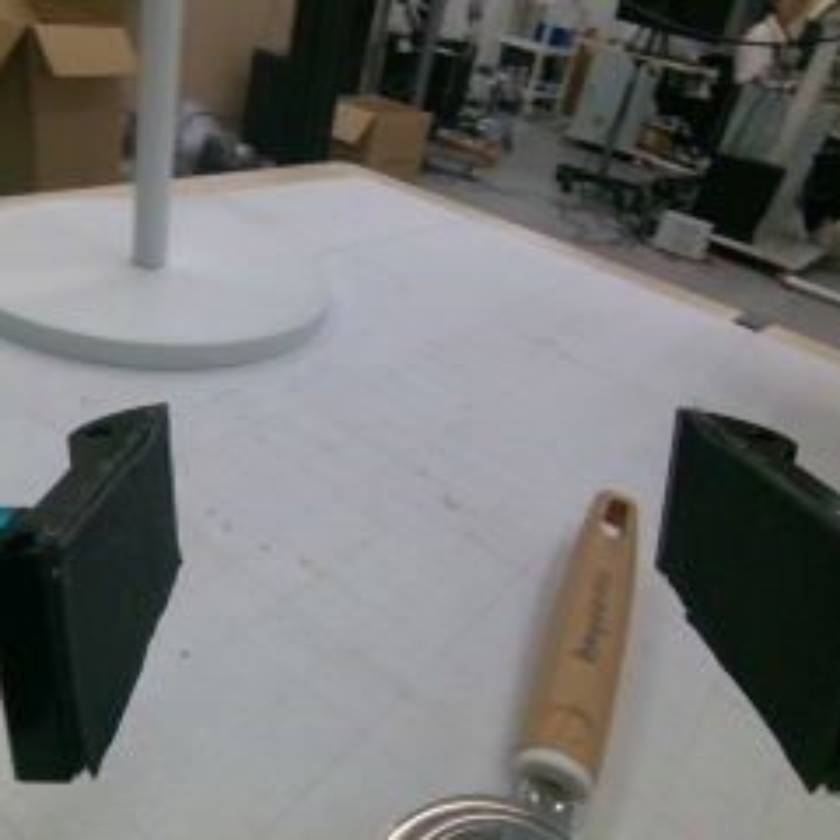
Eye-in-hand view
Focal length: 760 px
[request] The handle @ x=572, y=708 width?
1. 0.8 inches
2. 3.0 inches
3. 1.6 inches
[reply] 1
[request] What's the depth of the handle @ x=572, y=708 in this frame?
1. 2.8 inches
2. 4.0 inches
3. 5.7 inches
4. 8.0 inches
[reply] 4
